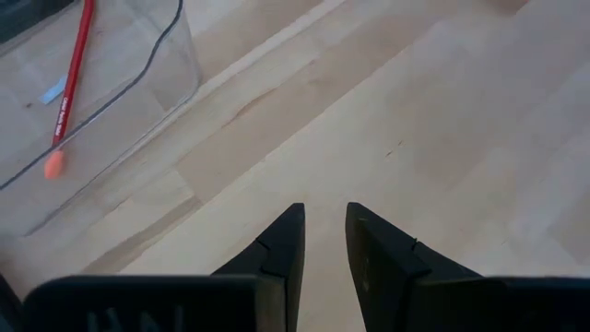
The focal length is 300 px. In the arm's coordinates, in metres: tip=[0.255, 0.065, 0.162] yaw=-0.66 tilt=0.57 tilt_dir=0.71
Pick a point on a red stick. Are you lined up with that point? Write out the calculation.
Red stick: at (72, 71)
Going straight down, the gripper lands at: (285, 228)
Error right in the image ≈ -0.202 m
Error up in the image ≈ 0.143 m
Image right, in the arm's axes = (cos(yaw), sin(yaw)) = (cos(-0.66), sin(-0.66)) = (0.790, -0.613)
Image up, in the arm's axes = (-sin(yaw), cos(yaw)) = (0.613, 0.790)
Move = error right * image right + error up * image up = -0.202 * (0.790, -0.613) + 0.143 * (0.613, 0.790) = (-0.072, 0.237) m
Target = tip + move = (0.255, 0.065) + (-0.072, 0.237) = (0.183, 0.302) m
Distance to move = sqrt((-0.072)^2 + 0.237^2) = 0.248 m
Lined up (within 0.02 m)? 0.248 >= 0.02, so no
